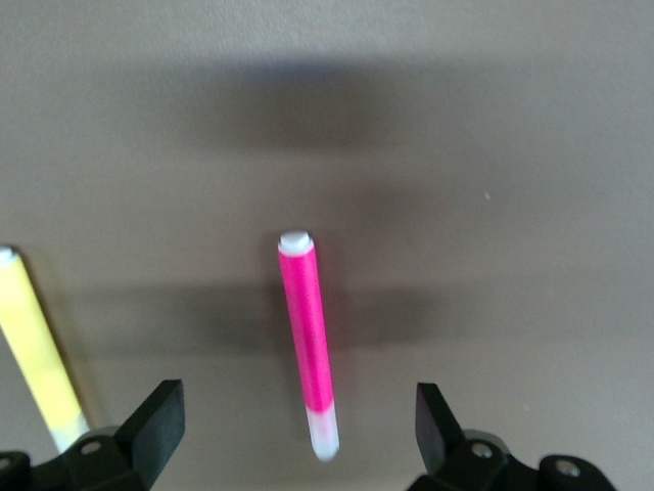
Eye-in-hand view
Operator: Work out how far the magenta pen seen at x=308, y=339 is from the camera's viewpoint.
Robot: approx. 188 mm
Operator: Along the camera's depth axis, how much farther is the spot at x=407, y=441 than the yellow pen seen at x=36, y=354?
Robot: approx. 44 mm
Operator: What is the direct line distance between the yellow pen seen at x=36, y=354 and the magenta pen seen at x=308, y=339?
Robot: approx. 130 mm
Operator: Which one is closer up, the spot at x=370, y=240 or the spot at x=296, y=98?
Robot: the spot at x=296, y=98
Operator: From where this photo was taken, how far away is the spot at x=345, y=158?
Robot: approx. 162 mm
Operator: What's the range from the camera to the spot at x=505, y=132?
Robot: approx. 160 mm
Operator: Tell me how far into the scene the spot at x=220, y=81 sits, measured from the camera.
Robot: approx. 149 mm
Operator: How far is the spot at x=315, y=144 from where the picture was taken?
Robot: approx. 160 mm
